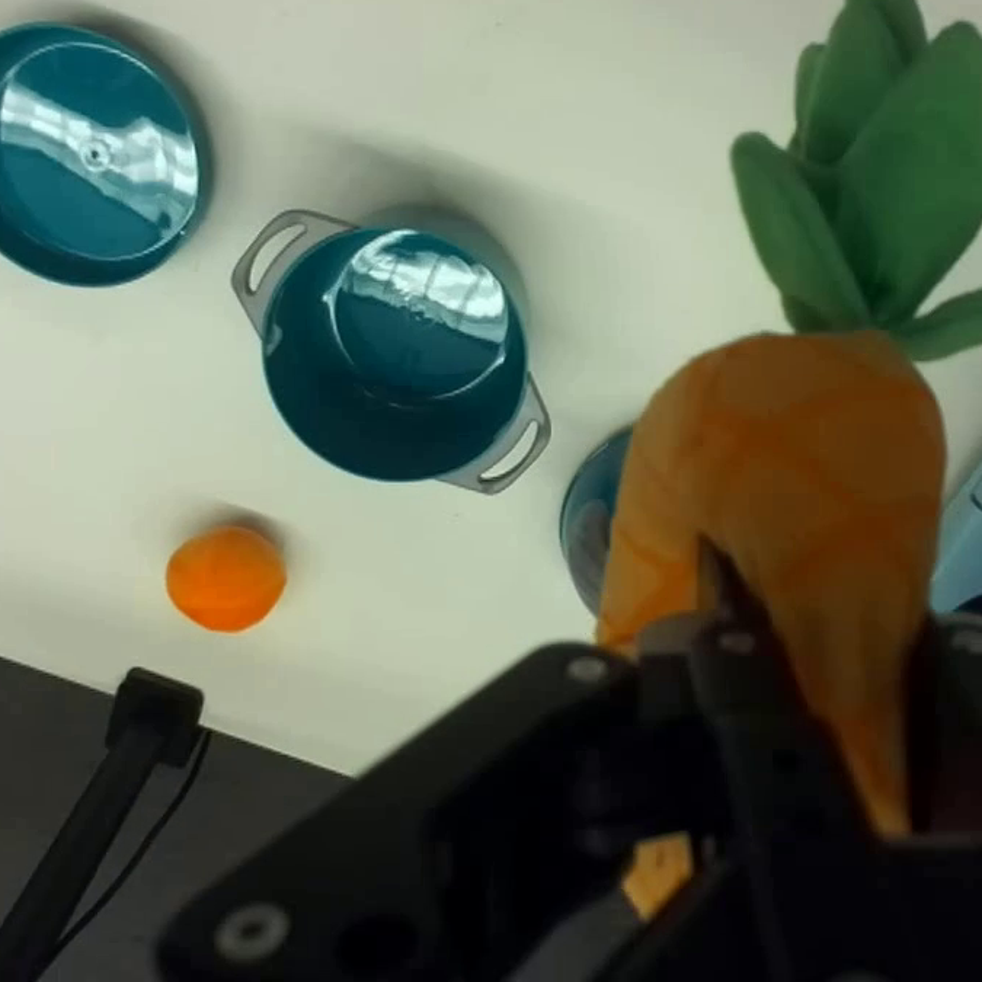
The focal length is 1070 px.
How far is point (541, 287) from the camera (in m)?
0.521
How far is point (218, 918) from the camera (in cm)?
8.5
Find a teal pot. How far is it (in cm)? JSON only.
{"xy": [390, 358], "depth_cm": 52.9}
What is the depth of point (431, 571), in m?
0.578
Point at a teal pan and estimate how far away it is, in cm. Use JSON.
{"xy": [74, 153], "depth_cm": 48.6}
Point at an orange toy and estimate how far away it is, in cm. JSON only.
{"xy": [226, 578], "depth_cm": 54.4}
